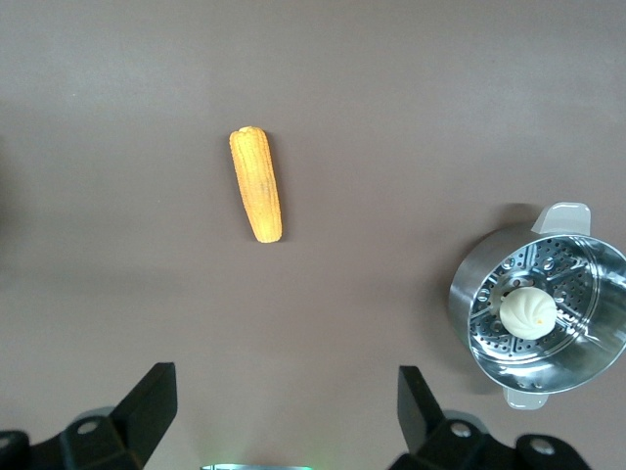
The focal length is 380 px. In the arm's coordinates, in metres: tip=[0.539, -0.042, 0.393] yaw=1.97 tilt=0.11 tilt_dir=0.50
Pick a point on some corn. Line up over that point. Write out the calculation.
Corn: pixel (248, 141)
Where the gripper would land: (301, 217)
Offset right in the picture ≈ -0.065 m
Offset up in the picture ≈ 0.107 m
Picture right, in the arm's axes = (cos(yaw), sin(yaw)) = (cos(1.97), sin(1.97)) = (-0.389, 0.921)
Picture up, in the arm's axes = (-sin(yaw), cos(yaw)) = (-0.921, -0.389)
Move = offset right · picture right + offset up · picture up = -0.065 · (-0.389, 0.921) + 0.107 · (-0.921, -0.389) = (-0.073, -0.101) m
New position = tip + move = (0.539, -0.042) + (-0.073, -0.101) = (0.466, -0.143) m
Distance to move = √((-0.073)² + (-0.101)²) = 0.125 m
Lined up to begin with (within 0.02 m)? 0.125 ≥ 0.02, so no
